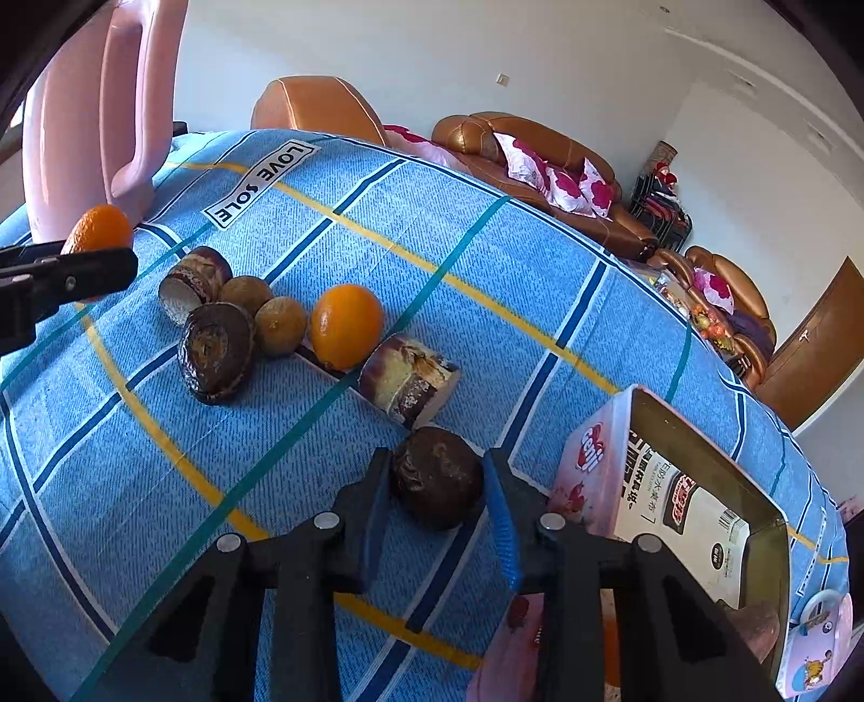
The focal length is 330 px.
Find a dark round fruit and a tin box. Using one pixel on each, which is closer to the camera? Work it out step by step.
Dark round fruit: pixel (437, 478), depth ≈ 10.8 cm
Tin box: pixel (696, 486), depth ≈ 15.2 cm
Depths: 10.8 < 15.2
Answer: dark round fruit
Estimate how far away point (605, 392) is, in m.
0.172
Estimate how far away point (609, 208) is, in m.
2.397
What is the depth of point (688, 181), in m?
2.522
